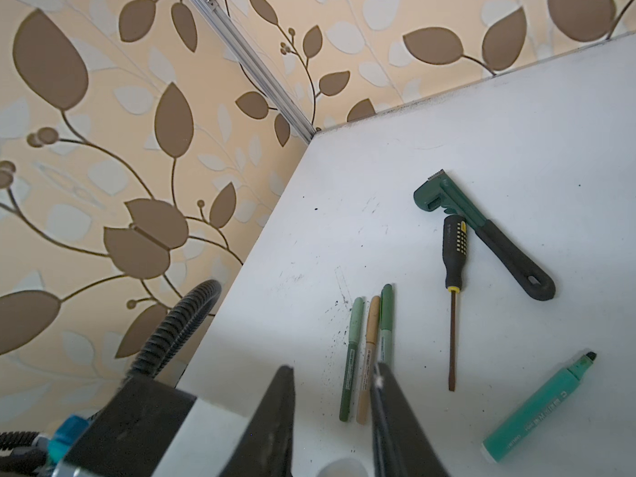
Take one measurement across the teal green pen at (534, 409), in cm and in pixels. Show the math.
True size ≈ 12.1 cm
Endpoints: (485, 456), (595, 354)
Size in the image = √((595 − 485)² + (456 − 354)²) = 150 px
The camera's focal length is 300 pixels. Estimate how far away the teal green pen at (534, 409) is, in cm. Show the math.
Distance from the camera = focal length × true size / size in the image = 300 × 12.1 / 150 = 24.2 cm
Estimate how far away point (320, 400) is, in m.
0.383
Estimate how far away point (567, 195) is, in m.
0.350
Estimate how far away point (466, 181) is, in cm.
44.8
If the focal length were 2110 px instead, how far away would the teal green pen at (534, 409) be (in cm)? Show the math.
Distance from the camera = focal length × true size / size in the image = 2110 × 12.1 / 150 = 170.2 cm
